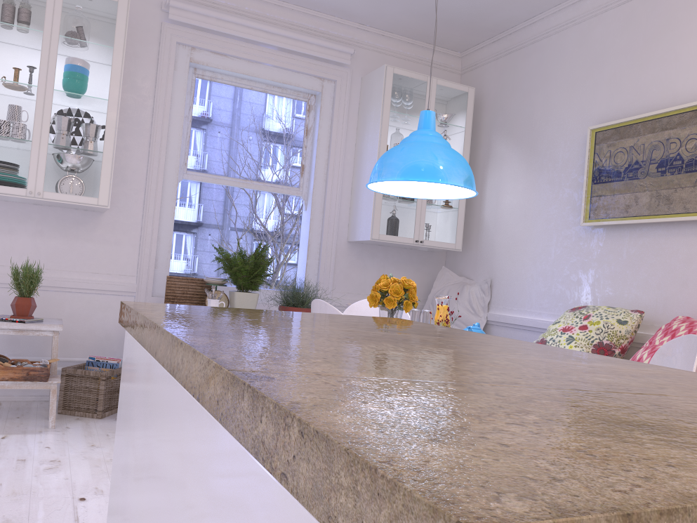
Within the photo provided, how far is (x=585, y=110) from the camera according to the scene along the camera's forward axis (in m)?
4.06

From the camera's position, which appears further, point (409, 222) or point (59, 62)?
point (409, 222)

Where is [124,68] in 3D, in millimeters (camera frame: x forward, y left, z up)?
(4189, 1505, 1298)

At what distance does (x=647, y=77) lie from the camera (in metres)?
3.64

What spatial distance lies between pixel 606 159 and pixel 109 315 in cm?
334

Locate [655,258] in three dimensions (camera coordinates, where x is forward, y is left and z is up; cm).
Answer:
(348, -172, 2)

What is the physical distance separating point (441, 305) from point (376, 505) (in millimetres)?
2749

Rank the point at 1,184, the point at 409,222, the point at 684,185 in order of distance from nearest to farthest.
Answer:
the point at 684,185
the point at 1,184
the point at 409,222

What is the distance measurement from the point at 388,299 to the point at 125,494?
1.97 meters

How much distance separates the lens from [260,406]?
1.38 feet

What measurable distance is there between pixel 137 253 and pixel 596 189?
301cm

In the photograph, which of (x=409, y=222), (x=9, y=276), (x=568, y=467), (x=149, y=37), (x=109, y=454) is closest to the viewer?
(x=568, y=467)

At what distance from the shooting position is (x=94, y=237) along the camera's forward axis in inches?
162

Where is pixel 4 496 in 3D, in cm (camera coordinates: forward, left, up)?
(234, 130, -89)

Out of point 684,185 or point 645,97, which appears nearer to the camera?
point 684,185

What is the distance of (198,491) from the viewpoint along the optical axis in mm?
552

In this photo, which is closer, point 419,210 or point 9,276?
point 9,276

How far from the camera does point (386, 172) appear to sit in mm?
2978

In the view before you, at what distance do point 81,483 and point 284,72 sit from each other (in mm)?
3245

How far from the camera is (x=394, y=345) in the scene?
2.72 feet

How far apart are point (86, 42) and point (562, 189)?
3.14 meters

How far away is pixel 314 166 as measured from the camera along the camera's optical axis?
484cm

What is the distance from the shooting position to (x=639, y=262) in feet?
11.7
